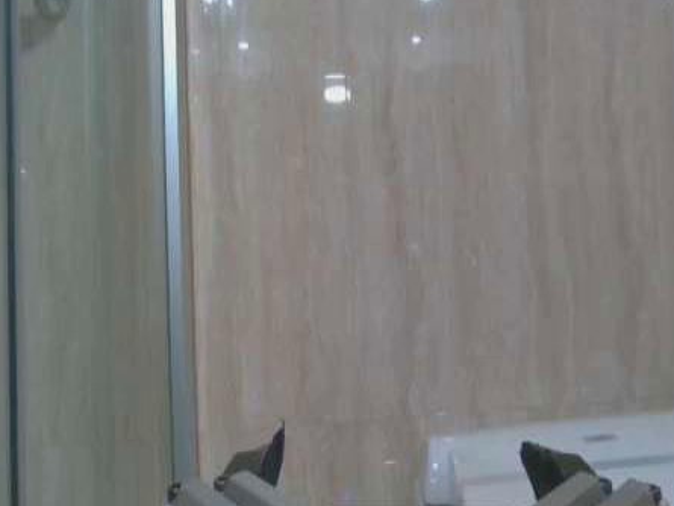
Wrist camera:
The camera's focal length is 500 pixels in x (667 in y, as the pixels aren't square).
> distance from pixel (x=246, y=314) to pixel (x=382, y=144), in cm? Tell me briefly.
I get 29.3 cm.
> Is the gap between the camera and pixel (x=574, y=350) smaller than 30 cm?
no
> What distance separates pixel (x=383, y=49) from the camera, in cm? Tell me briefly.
Depth: 81.9 cm.
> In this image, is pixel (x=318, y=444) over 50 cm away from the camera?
yes
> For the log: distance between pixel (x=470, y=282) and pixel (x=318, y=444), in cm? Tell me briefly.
~29.6 cm
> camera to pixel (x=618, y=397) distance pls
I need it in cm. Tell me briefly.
Approximately 71.1 cm.
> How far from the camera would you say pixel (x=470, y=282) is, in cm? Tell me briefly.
Pixel (x=470, y=282) sits about 74.7 cm away.
